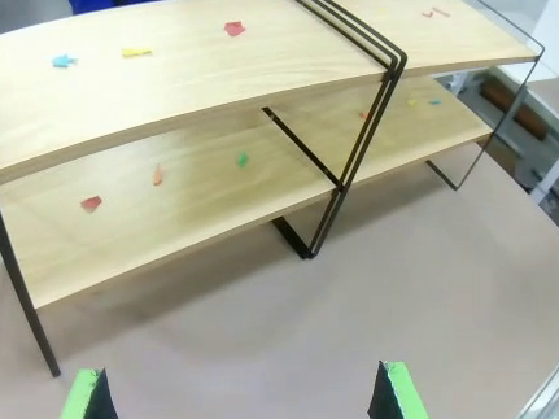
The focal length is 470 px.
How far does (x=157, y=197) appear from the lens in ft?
1.747

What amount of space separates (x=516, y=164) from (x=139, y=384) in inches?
110.66

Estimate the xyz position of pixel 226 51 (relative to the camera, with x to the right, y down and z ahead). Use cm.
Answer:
(-4.8, -15.1, 42.9)

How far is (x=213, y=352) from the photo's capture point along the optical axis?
589 mm

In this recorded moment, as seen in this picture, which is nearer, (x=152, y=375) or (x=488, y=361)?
(x=152, y=375)

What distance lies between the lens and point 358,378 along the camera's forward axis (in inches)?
24.13

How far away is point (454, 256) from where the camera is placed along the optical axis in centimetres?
81.2

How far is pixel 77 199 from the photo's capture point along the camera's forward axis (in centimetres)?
50.4

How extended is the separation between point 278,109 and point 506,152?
8.416ft

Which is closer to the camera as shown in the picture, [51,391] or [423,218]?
[51,391]

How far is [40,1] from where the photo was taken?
260.7cm

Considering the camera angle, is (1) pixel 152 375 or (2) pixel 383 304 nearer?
(1) pixel 152 375

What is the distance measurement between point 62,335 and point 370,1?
61.6 centimetres

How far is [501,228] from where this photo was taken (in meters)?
0.898

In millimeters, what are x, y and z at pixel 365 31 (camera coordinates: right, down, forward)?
(97, -200, 500)

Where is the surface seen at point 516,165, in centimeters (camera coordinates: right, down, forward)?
(150.4, -30.3, 272.8)

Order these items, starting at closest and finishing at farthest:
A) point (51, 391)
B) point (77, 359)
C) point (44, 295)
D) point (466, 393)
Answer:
point (44, 295) → point (51, 391) → point (77, 359) → point (466, 393)

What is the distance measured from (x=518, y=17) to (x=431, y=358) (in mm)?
2597

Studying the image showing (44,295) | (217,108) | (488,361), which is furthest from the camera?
(488,361)

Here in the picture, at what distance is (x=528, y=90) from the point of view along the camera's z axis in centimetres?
168.8

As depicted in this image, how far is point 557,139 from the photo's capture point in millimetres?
3096

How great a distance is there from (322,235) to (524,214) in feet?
1.837

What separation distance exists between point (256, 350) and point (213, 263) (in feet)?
0.487
